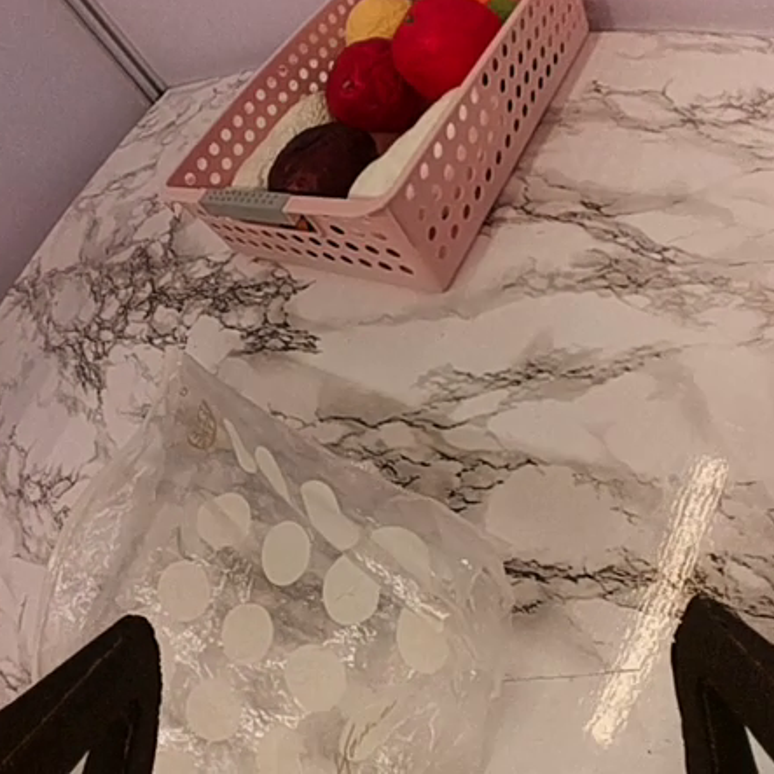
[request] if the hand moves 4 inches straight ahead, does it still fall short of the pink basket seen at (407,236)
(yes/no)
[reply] yes
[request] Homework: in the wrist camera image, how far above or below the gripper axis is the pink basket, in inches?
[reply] up by 0.4 inches
